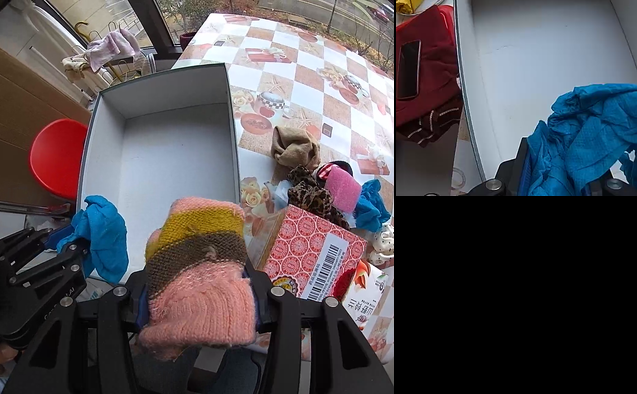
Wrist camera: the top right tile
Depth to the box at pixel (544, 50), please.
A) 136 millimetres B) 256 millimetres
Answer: B
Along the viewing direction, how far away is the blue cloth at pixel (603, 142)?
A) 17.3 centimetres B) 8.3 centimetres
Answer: B
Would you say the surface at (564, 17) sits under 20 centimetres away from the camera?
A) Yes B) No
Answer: B
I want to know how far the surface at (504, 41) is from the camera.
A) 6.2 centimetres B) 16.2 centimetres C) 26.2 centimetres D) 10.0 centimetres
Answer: C
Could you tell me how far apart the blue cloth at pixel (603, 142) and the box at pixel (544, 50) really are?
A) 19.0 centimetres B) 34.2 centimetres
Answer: A
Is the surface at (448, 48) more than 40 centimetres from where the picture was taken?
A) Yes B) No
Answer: A
